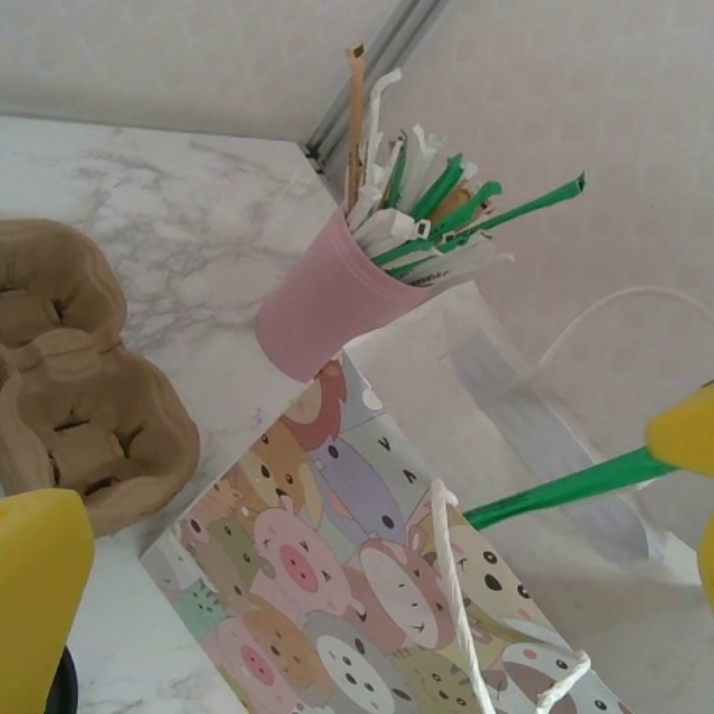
Measured from the fingertips, the brown pulp cup carrier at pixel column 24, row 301 is 16.4 inches away.
Horizontally, the bag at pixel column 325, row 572 is offset from the gripper to the left.
Looking down the gripper's axis, the fingertips are behind the bag by 4.9 inches.
